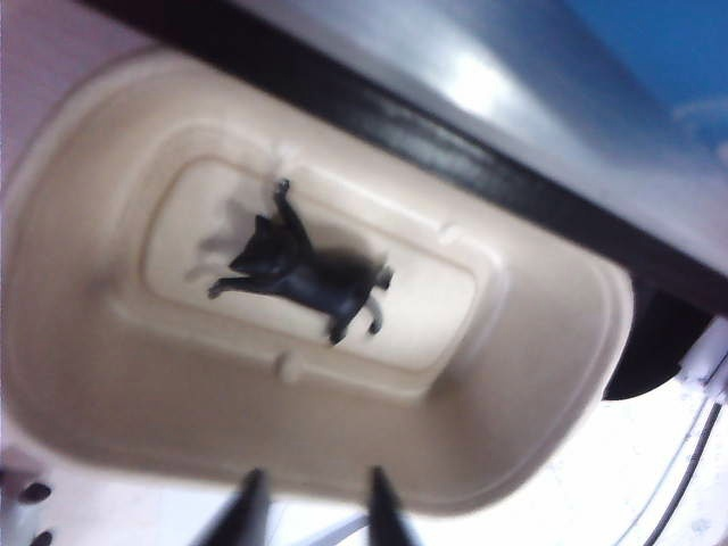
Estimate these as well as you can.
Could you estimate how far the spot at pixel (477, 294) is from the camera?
approximately 21.4 cm
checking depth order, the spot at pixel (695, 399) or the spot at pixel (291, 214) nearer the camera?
the spot at pixel (291, 214)
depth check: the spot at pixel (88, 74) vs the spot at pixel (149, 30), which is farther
the spot at pixel (88, 74)
